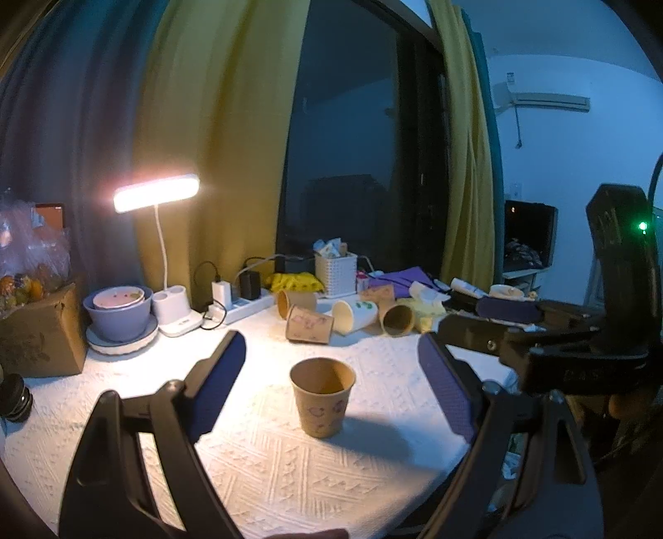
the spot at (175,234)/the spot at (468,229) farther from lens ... The spot at (468,229).
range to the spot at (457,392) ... 7.6 cm.
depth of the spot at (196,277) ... 54.7 cm.
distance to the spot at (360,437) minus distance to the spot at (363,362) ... -16.5 cm.
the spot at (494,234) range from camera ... 107.8 cm.
